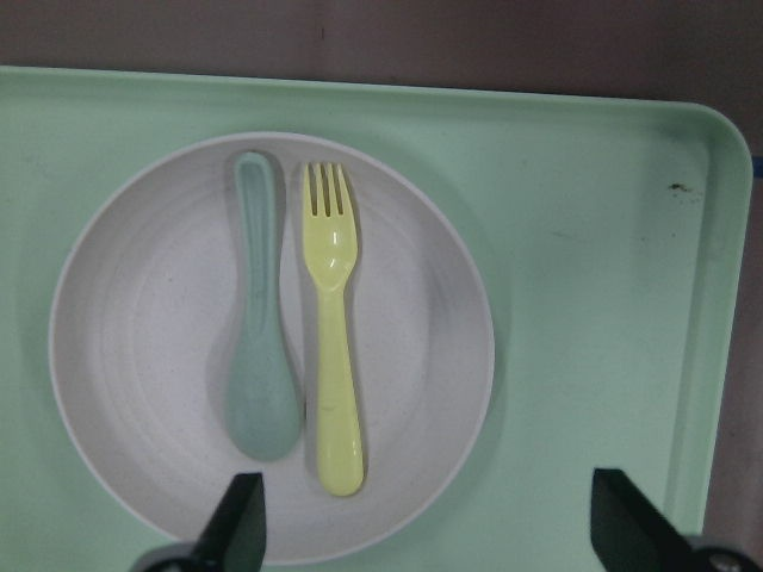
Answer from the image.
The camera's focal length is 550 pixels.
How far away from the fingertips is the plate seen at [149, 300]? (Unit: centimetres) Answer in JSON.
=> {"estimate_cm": 17.3}
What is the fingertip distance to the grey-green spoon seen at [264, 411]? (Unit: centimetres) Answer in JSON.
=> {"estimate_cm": 13.5}
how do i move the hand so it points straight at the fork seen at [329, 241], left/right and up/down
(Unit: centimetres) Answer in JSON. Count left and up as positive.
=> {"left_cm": 3.8, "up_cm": 7.0}
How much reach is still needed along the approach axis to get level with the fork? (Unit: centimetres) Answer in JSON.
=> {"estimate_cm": 10.2}
